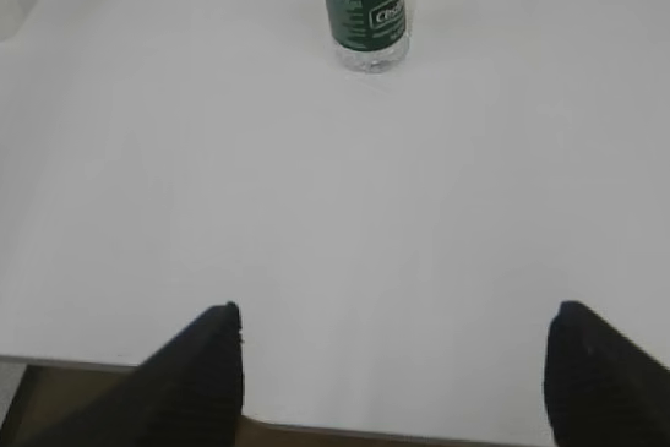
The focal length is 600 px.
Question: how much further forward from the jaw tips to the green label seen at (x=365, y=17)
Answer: 36.8 centimetres

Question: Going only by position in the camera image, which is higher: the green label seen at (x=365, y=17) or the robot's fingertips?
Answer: The green label seen at (x=365, y=17)

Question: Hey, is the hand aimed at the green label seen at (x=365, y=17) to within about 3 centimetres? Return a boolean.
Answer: True

